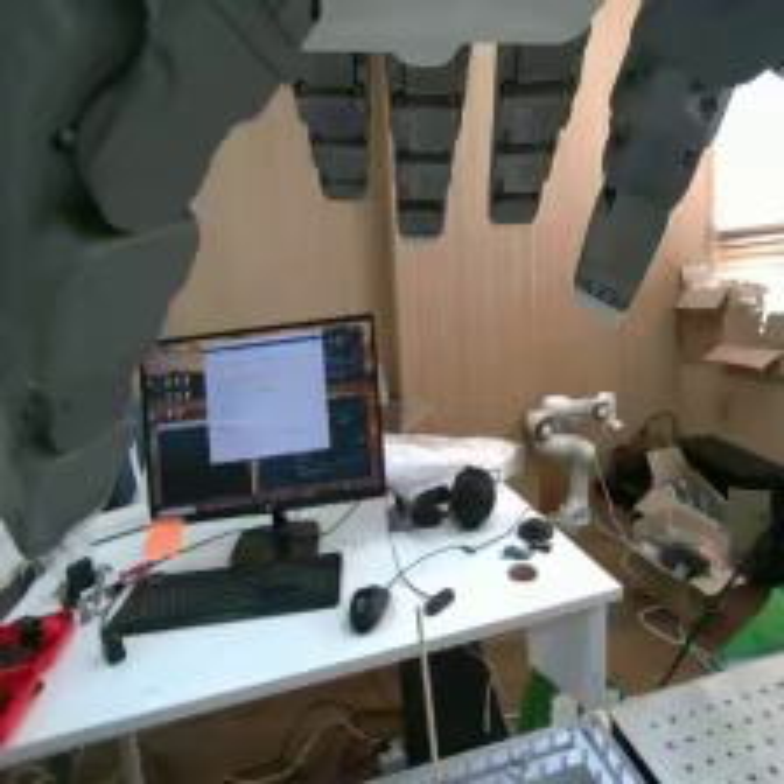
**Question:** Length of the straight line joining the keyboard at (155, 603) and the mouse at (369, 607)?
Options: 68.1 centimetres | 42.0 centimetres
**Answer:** 42.0 centimetres

